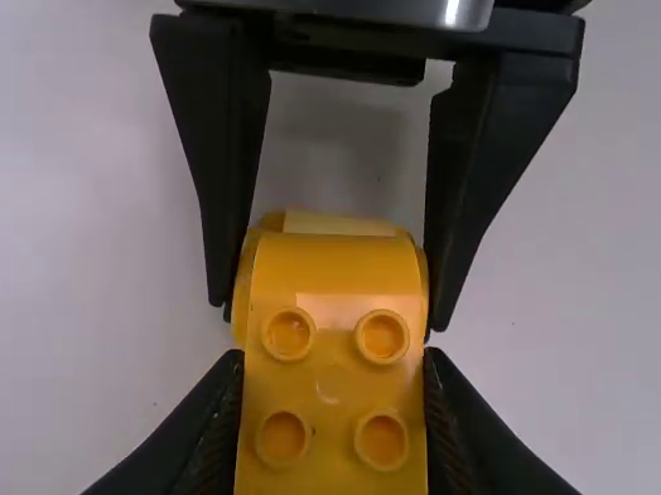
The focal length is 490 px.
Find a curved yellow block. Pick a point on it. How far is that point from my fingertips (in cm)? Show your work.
Where the fingertips would meet: at (327, 378), depth ~ 9.5 cm
Curved yellow block: at (338, 386), depth ~ 8.8 cm
Ahead = object depth - fingertip depth = 8.8 - 9.5 = -0.7 cm
Right of the fingertips ~ 0.2 cm
Down from the fingertips ~ -0.1 cm
Total distance = sqrt(ahead**2 + right**2 + down**2) = sqrt((-0.7)**2 + 0.2**2 + (-0.1)**2) = 0.7 cm
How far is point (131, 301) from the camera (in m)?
0.16
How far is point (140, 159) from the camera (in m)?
0.18
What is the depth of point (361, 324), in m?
0.09
